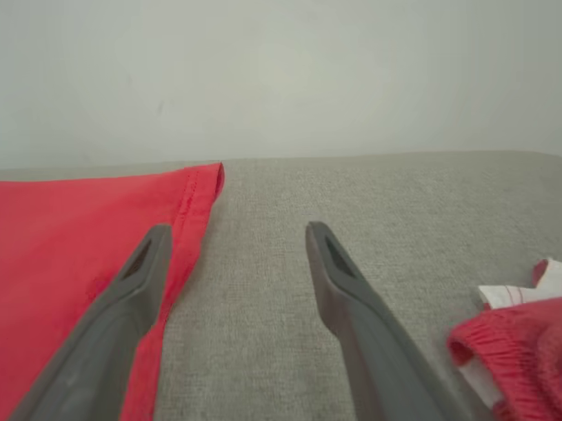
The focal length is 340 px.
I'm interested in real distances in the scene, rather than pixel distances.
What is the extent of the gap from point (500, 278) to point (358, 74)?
0.27m

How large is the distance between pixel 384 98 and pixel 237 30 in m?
0.17

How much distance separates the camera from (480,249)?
7.76 inches

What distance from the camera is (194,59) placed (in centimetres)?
36.3

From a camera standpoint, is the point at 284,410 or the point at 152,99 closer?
the point at 284,410

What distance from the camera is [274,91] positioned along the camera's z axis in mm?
383

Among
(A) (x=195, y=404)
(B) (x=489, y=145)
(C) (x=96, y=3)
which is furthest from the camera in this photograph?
(B) (x=489, y=145)

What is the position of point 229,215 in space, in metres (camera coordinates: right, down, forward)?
(-0.032, 0.003, 0.208)

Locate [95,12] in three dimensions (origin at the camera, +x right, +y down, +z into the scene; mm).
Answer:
(-188, -202, 334)

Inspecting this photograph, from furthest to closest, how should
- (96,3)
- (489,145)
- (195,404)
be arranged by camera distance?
(489,145) → (96,3) → (195,404)

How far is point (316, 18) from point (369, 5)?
2.05 inches

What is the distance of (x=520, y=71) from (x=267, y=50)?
0.886ft

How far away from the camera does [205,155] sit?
41.8 centimetres

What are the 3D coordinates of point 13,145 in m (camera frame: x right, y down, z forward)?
(-0.338, -0.084, 0.400)

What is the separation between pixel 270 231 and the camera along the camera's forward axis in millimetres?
191

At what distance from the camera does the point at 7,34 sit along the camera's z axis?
337mm

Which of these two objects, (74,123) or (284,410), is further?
(74,123)

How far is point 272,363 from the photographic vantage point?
4.96 inches

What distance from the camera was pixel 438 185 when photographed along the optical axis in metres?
0.26

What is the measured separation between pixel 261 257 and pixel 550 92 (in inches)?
16.04

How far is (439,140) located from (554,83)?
0.13 m

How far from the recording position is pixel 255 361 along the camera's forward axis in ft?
0.41

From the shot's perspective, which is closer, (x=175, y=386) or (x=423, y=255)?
(x=175, y=386)
